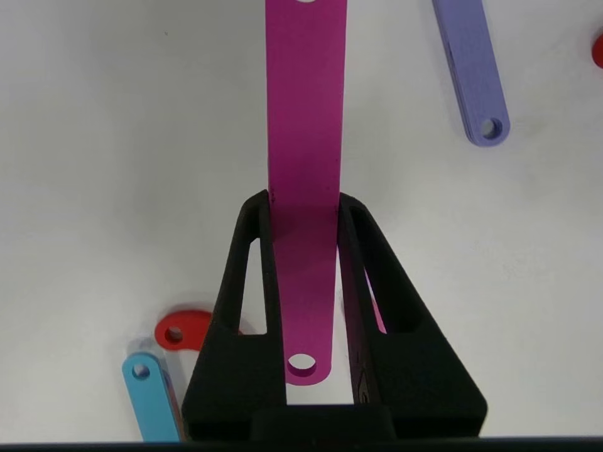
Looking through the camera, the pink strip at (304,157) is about 12 centimetres away.
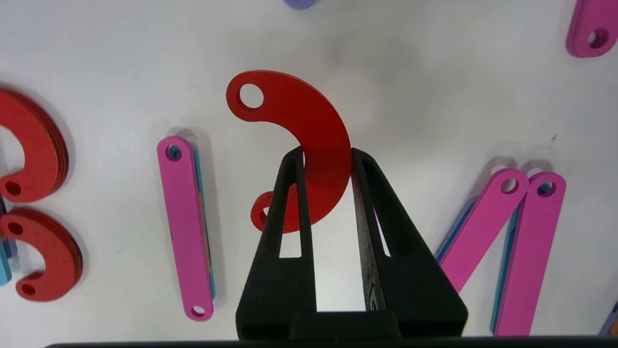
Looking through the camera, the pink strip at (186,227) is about 19 centimetres away.
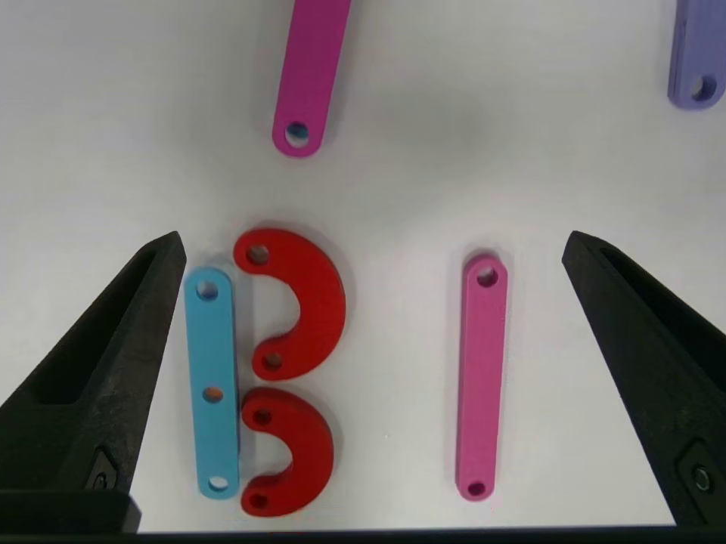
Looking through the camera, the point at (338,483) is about 25 centimetres away.
